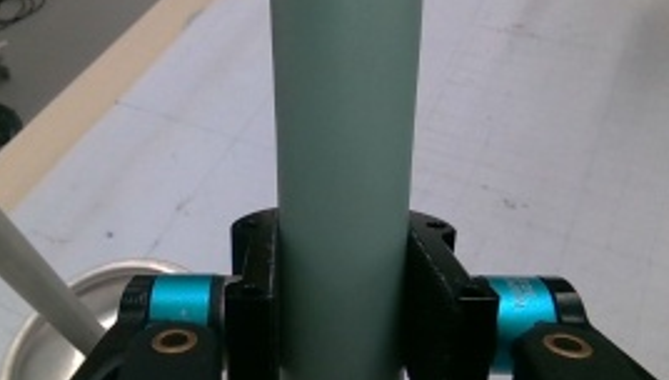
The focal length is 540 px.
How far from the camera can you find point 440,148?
0.415m

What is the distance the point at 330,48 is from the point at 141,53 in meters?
0.500

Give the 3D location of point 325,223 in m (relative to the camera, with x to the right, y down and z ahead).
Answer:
(-0.001, 0.005, 0.077)

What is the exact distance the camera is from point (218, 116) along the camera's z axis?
455 millimetres

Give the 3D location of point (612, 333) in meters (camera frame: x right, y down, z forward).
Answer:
(0.157, 0.082, 0.317)

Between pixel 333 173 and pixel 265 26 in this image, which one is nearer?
pixel 333 173

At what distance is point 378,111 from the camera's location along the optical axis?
75 millimetres

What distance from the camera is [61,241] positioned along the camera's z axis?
15.03 inches

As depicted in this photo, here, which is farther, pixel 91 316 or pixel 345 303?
pixel 91 316

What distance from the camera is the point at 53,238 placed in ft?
1.258

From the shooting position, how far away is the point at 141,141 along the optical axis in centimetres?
44.3

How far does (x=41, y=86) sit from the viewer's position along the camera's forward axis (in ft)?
5.067

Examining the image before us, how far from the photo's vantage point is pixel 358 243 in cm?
7.7

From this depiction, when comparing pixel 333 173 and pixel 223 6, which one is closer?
pixel 333 173

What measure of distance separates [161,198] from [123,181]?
0.040 meters

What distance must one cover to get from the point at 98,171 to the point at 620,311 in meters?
0.380

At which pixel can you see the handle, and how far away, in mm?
[343, 181], 76 mm

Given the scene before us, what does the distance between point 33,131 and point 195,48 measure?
16.7cm
